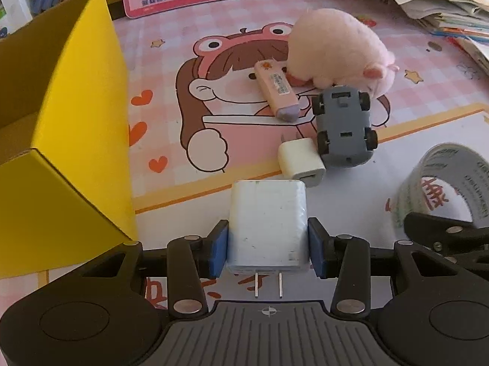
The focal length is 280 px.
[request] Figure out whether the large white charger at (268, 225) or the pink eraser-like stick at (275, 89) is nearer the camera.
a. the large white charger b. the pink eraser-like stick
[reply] a
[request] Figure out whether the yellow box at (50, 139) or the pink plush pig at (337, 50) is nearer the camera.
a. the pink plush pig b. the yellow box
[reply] b
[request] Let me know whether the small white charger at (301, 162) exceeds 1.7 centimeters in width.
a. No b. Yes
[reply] b
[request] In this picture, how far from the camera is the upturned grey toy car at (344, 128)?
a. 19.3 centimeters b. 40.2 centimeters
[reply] a
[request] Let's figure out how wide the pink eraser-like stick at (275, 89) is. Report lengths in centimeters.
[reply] 2.7 centimeters.
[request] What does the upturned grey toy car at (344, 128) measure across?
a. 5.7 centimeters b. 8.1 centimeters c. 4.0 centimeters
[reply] c
